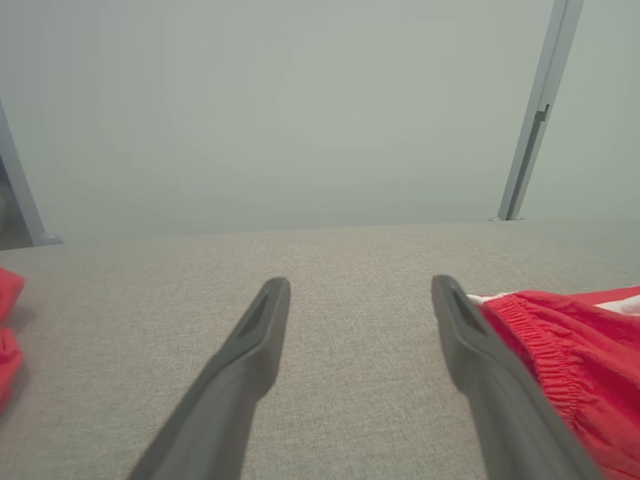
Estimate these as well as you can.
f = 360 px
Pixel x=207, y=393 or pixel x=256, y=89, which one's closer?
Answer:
Pixel x=207, y=393
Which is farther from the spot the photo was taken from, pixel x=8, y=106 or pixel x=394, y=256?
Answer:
Pixel x=8, y=106
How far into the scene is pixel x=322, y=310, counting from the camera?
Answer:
Roughly 28.8 cm
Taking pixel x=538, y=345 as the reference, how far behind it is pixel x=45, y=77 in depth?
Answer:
Roughly 41.9 cm
